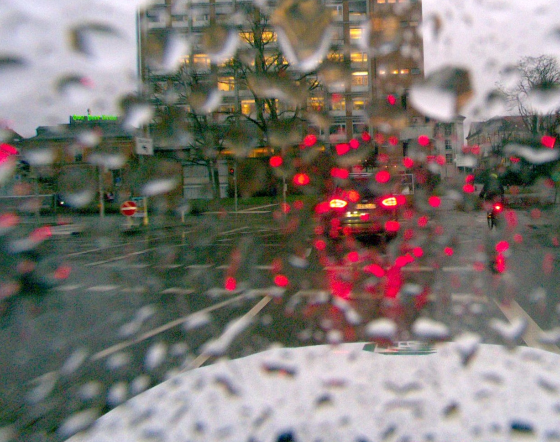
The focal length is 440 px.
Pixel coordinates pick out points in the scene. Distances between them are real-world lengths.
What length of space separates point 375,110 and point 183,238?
49.0m

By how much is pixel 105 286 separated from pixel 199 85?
85.1 ft

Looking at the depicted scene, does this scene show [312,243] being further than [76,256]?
No

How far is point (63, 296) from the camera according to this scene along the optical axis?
62.2 feet

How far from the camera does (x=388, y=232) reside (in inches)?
408

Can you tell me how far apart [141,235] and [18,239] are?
1693cm

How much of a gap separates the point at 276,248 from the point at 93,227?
10.8m

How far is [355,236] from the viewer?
34.3 ft

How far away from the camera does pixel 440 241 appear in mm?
10144

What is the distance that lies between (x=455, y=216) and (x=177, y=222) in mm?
13896

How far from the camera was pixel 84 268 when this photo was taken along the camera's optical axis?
1925cm

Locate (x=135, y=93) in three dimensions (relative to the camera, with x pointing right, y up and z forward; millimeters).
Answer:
(-5933, 5494, 20787)

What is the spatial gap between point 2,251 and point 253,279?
4369 millimetres

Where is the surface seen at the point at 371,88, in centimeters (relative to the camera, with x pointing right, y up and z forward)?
(1371, 1961, 6405)

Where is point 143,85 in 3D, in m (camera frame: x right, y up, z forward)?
(-5.63, 5.82, 20.76)

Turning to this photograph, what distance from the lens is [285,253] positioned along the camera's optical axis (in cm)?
1038

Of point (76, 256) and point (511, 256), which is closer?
point (511, 256)

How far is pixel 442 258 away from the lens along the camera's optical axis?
7932 millimetres

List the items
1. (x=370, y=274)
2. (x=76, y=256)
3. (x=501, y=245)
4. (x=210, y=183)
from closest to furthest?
(x=370, y=274), (x=501, y=245), (x=76, y=256), (x=210, y=183)

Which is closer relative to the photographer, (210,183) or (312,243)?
(312,243)

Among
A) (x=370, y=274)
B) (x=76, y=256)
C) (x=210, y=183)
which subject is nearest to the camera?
(x=370, y=274)

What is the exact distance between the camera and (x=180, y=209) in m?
22.0

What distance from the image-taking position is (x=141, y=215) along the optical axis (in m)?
19.8
